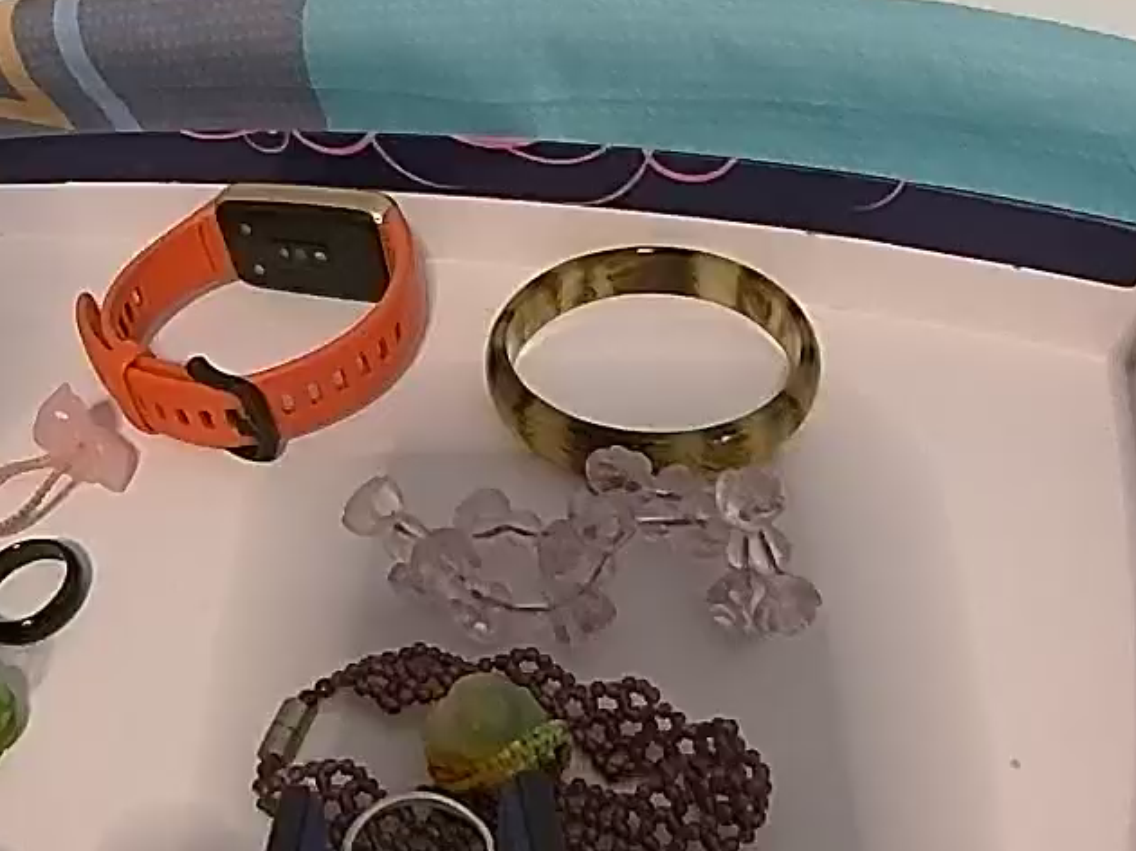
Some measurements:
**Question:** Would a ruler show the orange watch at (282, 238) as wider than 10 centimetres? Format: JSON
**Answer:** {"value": false}

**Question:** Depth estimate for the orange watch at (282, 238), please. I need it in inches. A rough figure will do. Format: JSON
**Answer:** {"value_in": 9}

